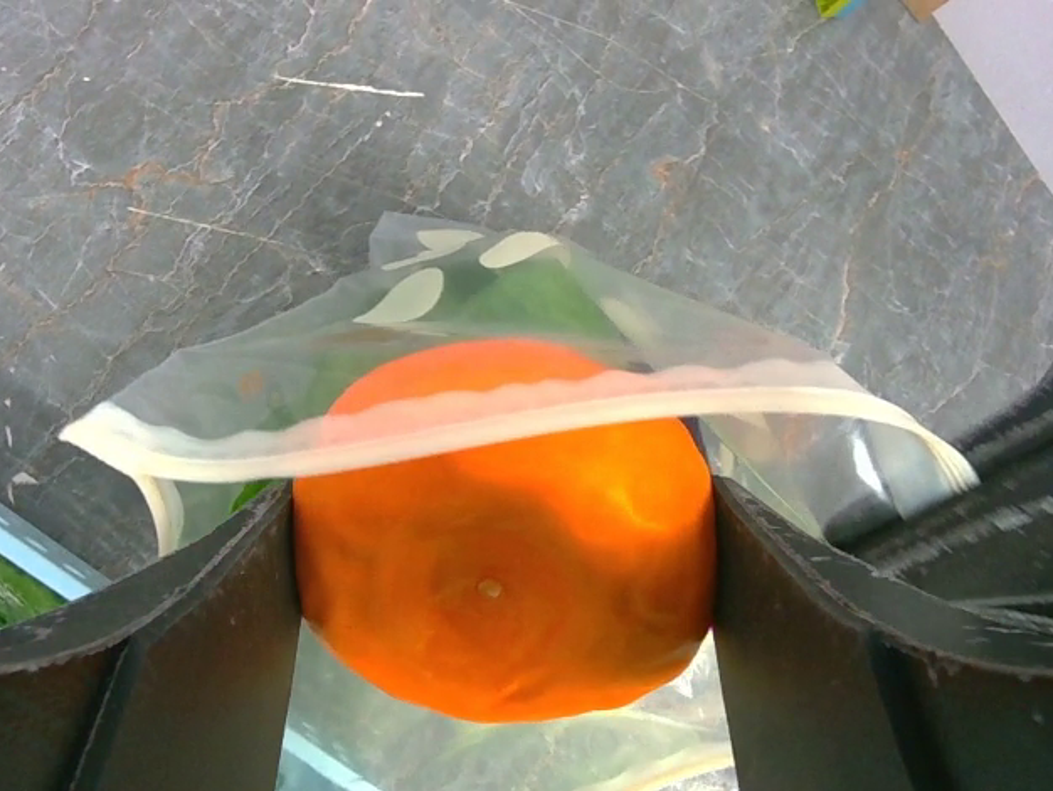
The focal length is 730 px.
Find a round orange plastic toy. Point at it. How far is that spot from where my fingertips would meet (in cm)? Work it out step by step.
Where the fingertips would meet: pixel (513, 497), depth ≈ 14.9 cm
Round orange plastic toy: pixel (503, 562), depth ≈ 11.6 cm
Ahead = object depth - fingertip depth = 11.6 - 14.9 = -3.3 cm
Right of the fingertips ≈ -0.1 cm
Down from the fingertips ≈ 0.6 cm
Straight-line distance = sqrt(ahead^2 + right^2 + down^2) = sqrt((-3.3)^2 + (-0.1)^2 + 0.6^2) = 3.4 cm
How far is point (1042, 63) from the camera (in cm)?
48.7
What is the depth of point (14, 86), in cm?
29.2
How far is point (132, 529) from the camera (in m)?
0.29
